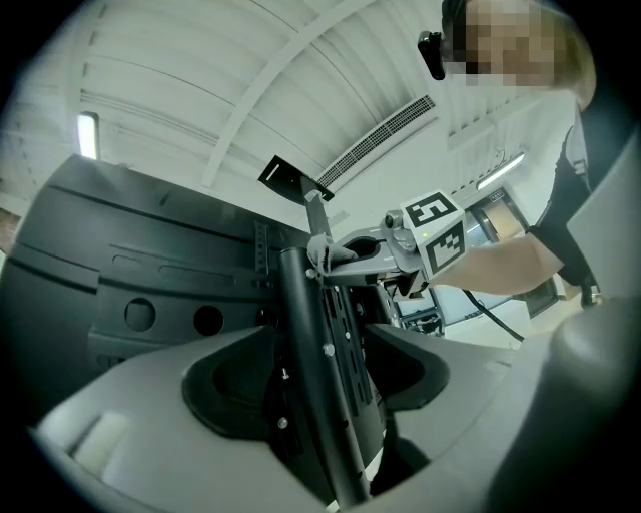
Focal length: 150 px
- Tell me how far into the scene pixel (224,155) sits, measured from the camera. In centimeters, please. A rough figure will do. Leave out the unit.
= 117
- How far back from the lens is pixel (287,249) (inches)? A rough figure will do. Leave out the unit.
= 8
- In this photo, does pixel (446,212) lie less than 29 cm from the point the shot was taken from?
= yes
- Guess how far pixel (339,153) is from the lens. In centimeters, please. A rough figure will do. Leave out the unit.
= 144
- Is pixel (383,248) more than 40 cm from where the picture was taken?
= no
